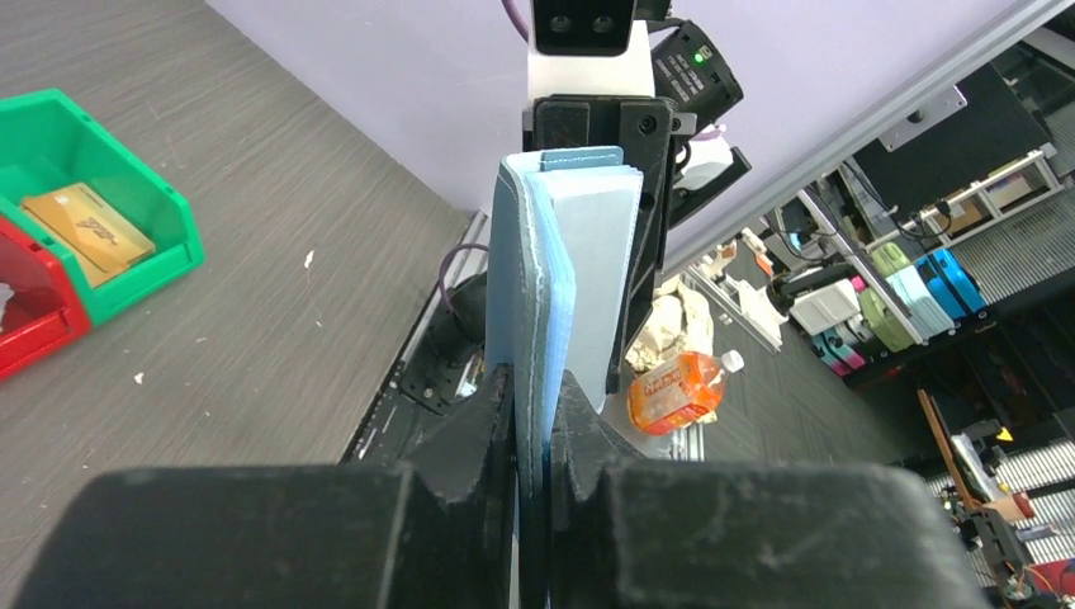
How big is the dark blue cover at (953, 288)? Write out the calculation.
Actual size ≈ 51.7 cm
Endpoints: (933, 253), (968, 315)
Size in the image = √((968 − 933)² + (315 − 253)²) = 71 px
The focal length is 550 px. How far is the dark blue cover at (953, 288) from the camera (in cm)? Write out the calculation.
Depth = focal length × actual size / size in the image = 550 × 51.7 / 71 = 400.5 cm
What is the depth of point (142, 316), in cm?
50.1
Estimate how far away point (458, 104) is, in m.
0.823
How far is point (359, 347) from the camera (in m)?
0.645
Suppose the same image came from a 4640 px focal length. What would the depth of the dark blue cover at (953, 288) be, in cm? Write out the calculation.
Depth = focal length × actual size / size in the image = 4640 × 51.7 / 71 = 3378.7 cm
